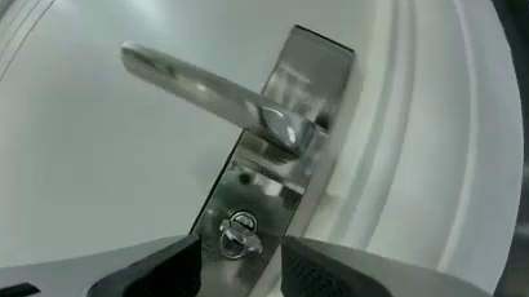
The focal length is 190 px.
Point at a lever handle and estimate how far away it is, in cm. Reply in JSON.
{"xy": [192, 87], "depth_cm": 10.4}
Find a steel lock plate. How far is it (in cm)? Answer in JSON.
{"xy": [311, 78], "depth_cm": 17.1}
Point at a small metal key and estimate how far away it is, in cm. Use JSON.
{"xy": [239, 233], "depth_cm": 14.1}
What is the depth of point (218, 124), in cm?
17.0
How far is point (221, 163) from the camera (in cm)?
16.3
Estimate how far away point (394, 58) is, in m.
0.14
